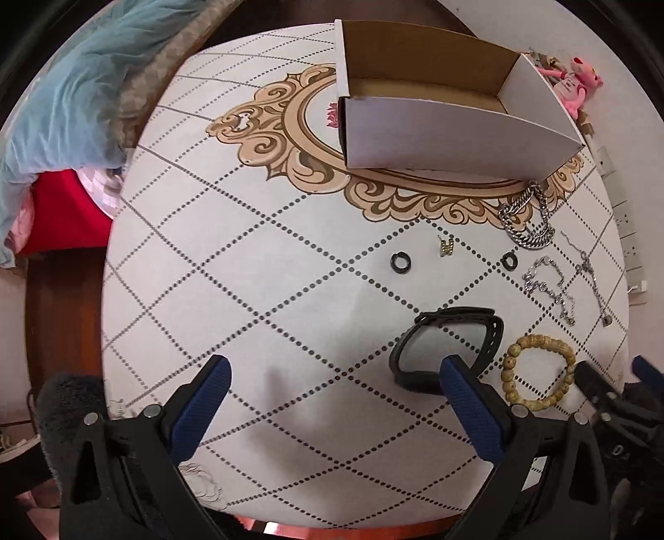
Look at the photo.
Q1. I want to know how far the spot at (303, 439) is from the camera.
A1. 147 mm.

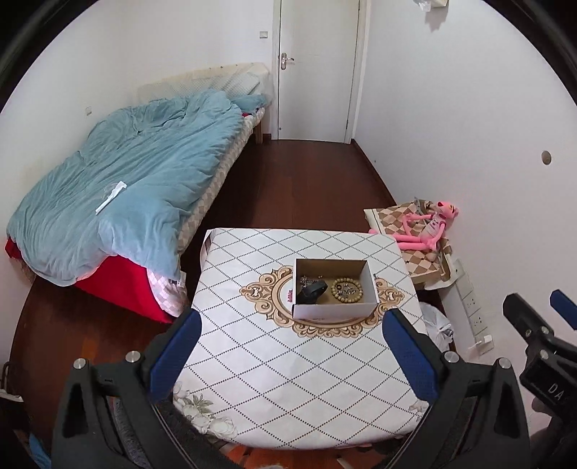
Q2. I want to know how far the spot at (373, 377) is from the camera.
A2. 380 mm.

